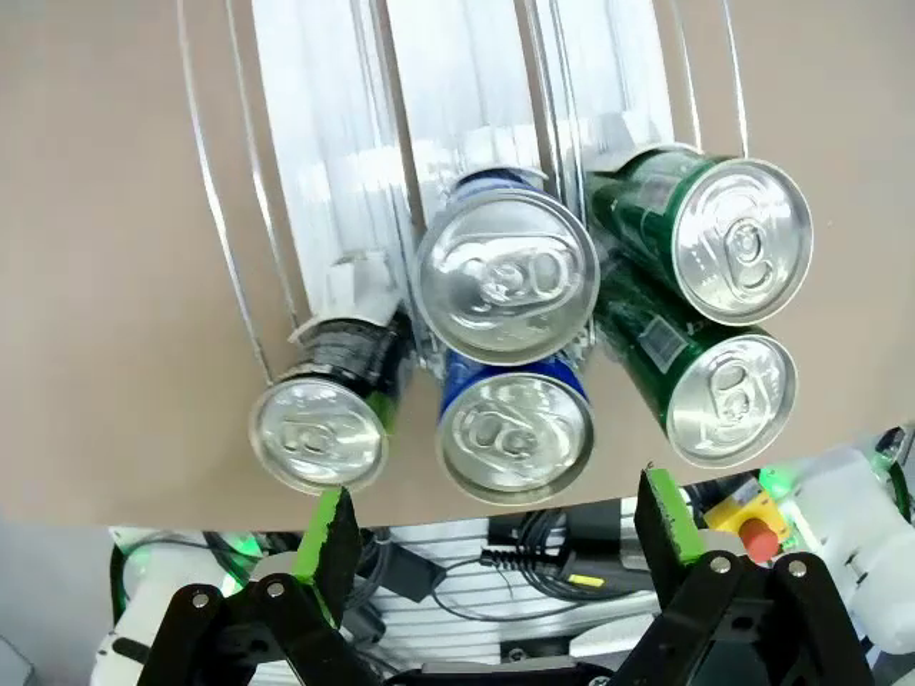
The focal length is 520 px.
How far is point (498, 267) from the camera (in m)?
0.139
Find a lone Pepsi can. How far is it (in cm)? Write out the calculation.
Location: (515, 435)
Opposite edges: (438, 428), (594, 430)
Size in the image = sqrt((594 - 438)^2 + (430 - 428)^2) = 156 px
True size: about 5.0 cm
Distance from the camera = focal length * true size / size in the image = 520 * 5.0 / 156 = 16.7 cm
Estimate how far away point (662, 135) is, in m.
0.249
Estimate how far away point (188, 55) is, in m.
0.236
